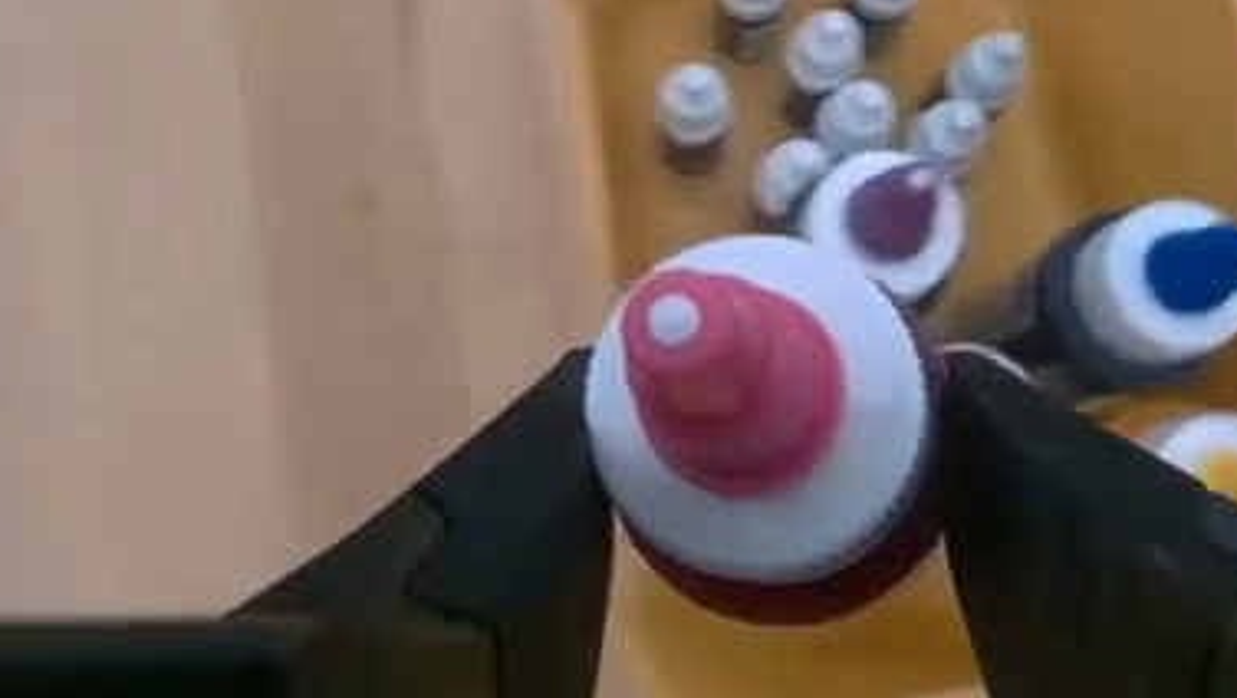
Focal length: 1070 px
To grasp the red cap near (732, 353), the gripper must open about 1.6 cm.
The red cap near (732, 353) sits 7.5 cm from the camera.
